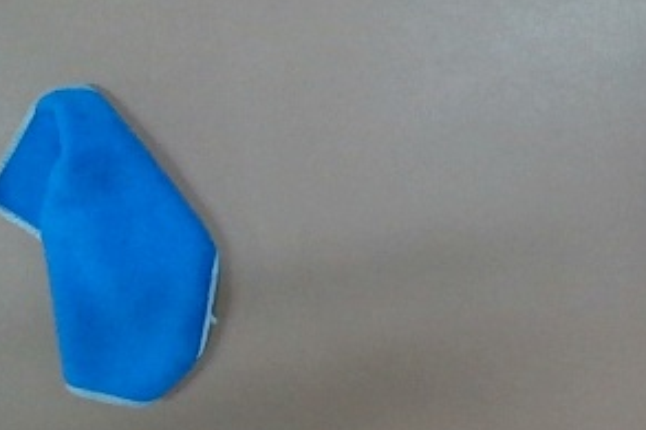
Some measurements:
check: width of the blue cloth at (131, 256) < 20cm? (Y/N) Y
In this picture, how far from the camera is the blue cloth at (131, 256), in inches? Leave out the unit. 24.6
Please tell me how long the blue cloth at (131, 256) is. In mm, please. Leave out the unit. 232
